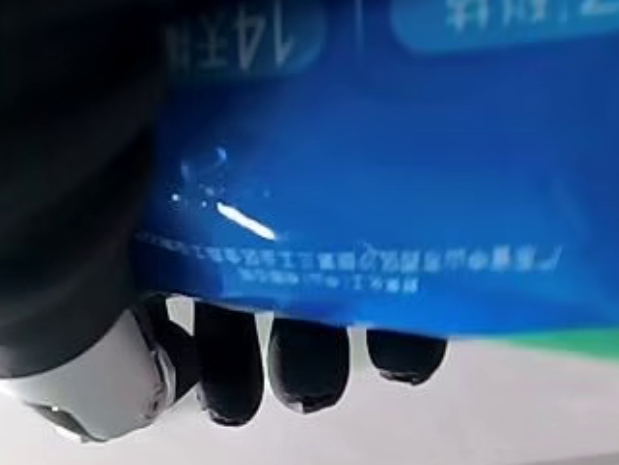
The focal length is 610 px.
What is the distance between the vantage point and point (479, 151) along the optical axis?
0.071 meters

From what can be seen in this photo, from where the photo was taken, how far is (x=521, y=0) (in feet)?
0.218

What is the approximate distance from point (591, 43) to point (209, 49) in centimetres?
4.2

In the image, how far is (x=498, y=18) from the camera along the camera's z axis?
0.221 feet

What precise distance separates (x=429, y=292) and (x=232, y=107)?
0.034 metres

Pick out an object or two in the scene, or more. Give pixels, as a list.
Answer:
- tube (540,164)

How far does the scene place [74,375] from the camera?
9.0 centimetres

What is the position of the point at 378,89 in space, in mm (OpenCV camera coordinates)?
(8, -16, 74)

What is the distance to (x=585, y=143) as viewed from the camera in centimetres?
6.7

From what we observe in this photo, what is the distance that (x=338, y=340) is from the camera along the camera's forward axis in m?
0.135

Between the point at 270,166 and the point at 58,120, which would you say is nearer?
the point at 58,120

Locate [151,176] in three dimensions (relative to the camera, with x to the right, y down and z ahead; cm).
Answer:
(-2.0, -0.7, 8.0)

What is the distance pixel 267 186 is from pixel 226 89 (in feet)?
0.041

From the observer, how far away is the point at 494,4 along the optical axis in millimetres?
68

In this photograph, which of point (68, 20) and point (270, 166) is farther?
point (270, 166)

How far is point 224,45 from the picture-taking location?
79 mm

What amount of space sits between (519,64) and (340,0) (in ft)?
0.068
